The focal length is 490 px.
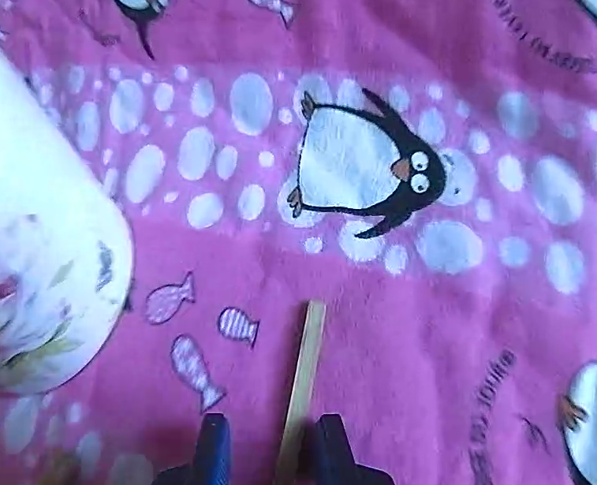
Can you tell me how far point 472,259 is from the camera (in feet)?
0.434

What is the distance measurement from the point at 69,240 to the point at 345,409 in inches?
3.65

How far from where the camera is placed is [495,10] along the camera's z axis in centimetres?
13.5

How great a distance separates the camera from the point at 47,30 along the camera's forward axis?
0.220 m

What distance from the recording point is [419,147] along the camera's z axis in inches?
6.04

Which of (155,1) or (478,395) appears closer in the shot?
(478,395)

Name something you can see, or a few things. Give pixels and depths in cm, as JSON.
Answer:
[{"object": "flat wooden stick", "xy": [298, 402], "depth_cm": 12.7}]

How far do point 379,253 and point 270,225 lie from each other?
3.7 cm

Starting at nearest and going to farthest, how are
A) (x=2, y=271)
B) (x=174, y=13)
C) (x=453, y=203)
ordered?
(x=2, y=271), (x=453, y=203), (x=174, y=13)

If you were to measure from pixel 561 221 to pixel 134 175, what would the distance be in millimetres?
156

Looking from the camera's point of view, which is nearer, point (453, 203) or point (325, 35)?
point (453, 203)

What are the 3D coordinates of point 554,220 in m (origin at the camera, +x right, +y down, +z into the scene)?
(0.075, -0.009, 0.130)

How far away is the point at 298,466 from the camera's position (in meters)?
0.119

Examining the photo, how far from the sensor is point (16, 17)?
9.13 inches

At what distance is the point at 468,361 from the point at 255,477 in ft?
0.215

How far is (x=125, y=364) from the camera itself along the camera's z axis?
0.149 m

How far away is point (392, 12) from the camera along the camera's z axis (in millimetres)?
152

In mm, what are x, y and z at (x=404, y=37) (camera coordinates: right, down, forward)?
(36, -70, 152)
